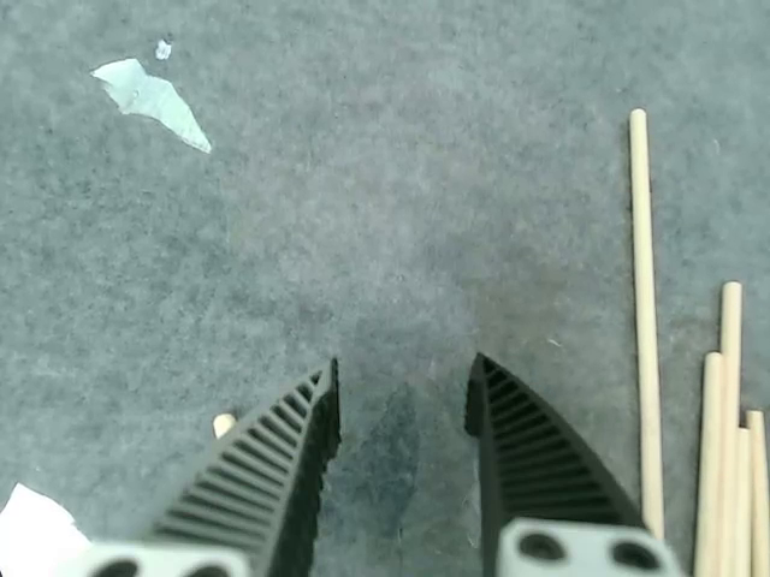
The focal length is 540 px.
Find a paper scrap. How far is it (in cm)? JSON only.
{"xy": [150, 97], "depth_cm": 17.0}
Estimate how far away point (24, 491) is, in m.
0.138
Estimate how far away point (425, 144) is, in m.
0.184
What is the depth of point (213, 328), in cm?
15.7
